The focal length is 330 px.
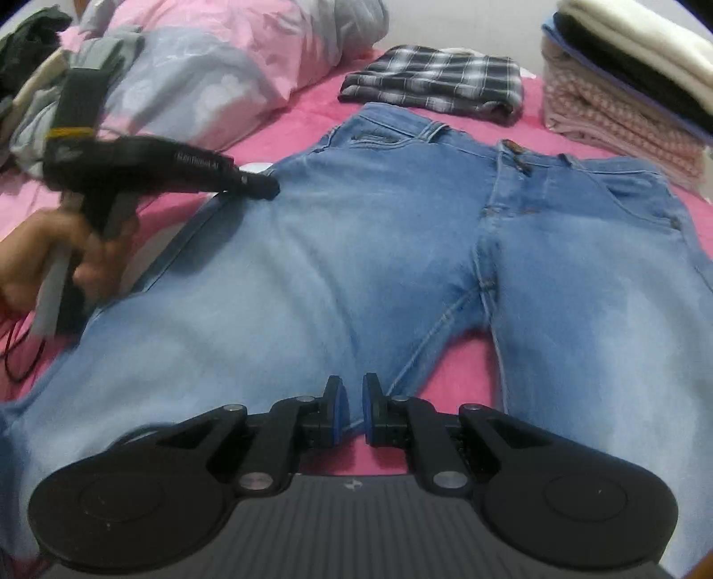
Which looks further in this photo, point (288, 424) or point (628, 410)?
point (628, 410)

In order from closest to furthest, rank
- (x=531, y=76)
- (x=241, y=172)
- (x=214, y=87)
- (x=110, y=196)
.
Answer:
(x=110, y=196) → (x=241, y=172) → (x=214, y=87) → (x=531, y=76)

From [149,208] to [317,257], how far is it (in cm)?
20.6

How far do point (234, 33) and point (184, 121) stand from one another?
0.134m

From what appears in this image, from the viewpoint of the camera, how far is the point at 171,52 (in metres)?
0.244

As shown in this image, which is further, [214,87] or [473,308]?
[214,87]

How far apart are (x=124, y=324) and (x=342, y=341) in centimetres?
14.5

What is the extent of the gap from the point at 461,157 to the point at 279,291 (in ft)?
0.593

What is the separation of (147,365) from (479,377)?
0.177 m

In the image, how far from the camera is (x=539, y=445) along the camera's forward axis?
0.216 ft

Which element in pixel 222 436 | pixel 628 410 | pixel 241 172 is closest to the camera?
pixel 222 436

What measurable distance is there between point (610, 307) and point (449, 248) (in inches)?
3.62

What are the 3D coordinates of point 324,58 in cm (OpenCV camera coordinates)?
(-4.4, -38.2, 41.2)

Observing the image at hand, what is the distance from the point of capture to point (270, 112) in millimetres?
350

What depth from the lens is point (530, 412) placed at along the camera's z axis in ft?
0.371

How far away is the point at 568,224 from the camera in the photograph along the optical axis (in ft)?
0.541

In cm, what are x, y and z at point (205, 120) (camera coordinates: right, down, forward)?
(-15.3, -19.0, 28.1)

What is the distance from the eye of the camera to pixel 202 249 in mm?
213

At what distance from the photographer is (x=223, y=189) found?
212mm

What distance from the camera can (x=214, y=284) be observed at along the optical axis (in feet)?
0.629

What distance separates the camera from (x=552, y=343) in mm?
121

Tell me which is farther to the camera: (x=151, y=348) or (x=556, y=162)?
(x=556, y=162)

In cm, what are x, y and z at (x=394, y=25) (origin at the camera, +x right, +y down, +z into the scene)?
(16.8, -112.3, 98.3)
